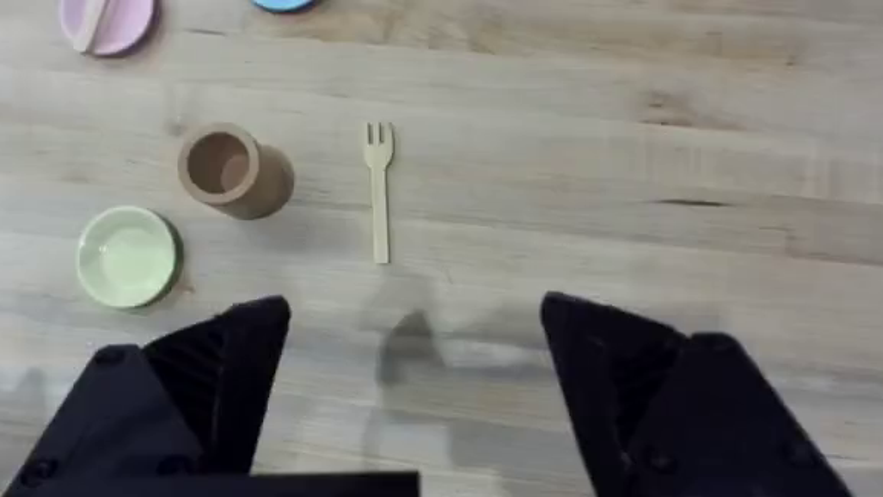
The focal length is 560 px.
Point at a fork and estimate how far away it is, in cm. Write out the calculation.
Position in the image: (378, 130)
Endpoints: (378, 123), (378, 263)
Span in pixels = 263 - 123 = 140 px
Physical span ≈ 11.1 cm
Depth = focal length × physical span / span in pixels = 560 × 11.1 / 140 = 44.4 cm
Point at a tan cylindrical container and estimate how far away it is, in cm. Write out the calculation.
Position in the image: (242, 196)
Endpoints: (184, 147), (288, 199)
Span in pixels = √((288 - 184)² + (199 - 147)²) = 116 px
Physical span ≈ 8.2 cm
Depth = focal length × physical span / span in pixels = 560 × 8.2 / 116 = 39.6 cm
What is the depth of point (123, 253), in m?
0.44
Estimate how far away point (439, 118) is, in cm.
43.6
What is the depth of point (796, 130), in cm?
41.8
